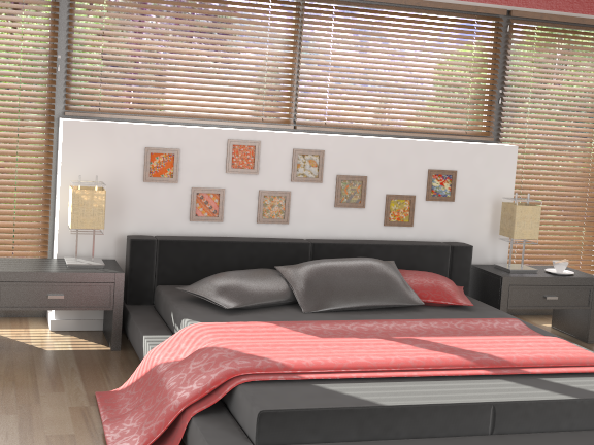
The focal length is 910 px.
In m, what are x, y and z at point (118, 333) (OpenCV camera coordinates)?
(-0.95, 0.59, 4.87)

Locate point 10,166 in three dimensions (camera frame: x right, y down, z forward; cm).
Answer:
(-166, -33, 525)

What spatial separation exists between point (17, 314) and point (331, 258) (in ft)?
6.24

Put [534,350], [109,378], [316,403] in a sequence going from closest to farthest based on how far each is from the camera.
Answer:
1. [316,403]
2. [534,350]
3. [109,378]

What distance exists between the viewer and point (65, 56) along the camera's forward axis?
208 inches

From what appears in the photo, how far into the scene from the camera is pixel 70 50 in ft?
17.4

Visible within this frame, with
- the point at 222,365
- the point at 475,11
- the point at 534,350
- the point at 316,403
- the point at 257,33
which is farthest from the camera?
the point at 475,11

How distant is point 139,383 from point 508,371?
1.58m

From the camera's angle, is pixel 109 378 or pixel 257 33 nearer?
pixel 109 378

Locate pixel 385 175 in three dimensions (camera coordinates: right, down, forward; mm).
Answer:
(549, -294, 5712)

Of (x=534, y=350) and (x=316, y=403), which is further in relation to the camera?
(x=534, y=350)

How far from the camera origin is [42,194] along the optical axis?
5.35 meters

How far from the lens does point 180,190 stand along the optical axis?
209 inches

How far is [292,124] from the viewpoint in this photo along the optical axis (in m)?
5.79

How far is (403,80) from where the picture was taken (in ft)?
19.5

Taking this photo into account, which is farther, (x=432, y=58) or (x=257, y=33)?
(x=432, y=58)

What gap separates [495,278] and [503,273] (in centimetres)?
7

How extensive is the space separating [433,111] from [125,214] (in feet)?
7.27

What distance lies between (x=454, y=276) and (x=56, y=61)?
9.03ft

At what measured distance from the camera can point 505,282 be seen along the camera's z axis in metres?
5.58

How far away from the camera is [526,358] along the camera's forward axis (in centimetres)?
396

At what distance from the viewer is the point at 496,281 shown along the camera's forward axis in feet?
18.5

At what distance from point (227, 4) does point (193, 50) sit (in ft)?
1.15
